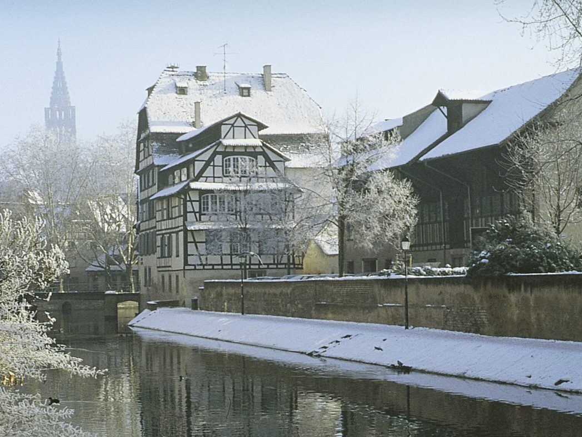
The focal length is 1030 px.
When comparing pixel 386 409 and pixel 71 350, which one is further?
pixel 71 350

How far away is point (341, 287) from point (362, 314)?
7.96 feet

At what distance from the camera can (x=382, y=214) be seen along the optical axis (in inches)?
2053

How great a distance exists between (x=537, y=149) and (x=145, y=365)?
18267mm

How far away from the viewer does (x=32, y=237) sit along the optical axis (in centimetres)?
2531

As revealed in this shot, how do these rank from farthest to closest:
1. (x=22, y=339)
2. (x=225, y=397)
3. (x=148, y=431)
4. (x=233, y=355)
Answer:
(x=233, y=355) > (x=225, y=397) > (x=148, y=431) > (x=22, y=339)

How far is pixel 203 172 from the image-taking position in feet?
218

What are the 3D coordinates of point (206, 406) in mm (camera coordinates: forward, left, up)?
(24114, 1971, -4396)

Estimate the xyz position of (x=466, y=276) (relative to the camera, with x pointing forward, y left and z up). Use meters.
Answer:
(34.93, -5.88, -1.95)

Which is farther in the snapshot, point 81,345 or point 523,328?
point 81,345

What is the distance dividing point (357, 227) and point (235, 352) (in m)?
13.4

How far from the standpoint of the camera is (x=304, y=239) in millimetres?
56451

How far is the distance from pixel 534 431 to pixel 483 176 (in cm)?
2961

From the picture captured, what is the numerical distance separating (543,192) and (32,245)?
24.2 meters

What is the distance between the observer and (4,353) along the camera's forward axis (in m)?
13.4

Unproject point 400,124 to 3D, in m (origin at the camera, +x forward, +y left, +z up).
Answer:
(61.67, -6.49, 5.60)

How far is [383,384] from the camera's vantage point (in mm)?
28177

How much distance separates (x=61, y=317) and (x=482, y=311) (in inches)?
1757

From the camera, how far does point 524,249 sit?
107 feet

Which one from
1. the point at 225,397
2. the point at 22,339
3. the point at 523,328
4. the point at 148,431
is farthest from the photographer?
the point at 523,328

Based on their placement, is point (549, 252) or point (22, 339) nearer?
point (22, 339)

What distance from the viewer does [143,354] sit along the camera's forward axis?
4070 centimetres

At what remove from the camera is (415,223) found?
52.8 m
